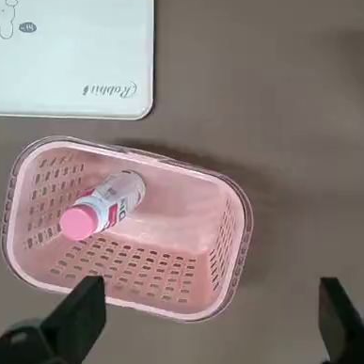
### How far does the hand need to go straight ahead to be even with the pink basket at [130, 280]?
33.6 cm.

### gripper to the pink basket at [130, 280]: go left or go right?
It's left for the pink basket at [130, 280].

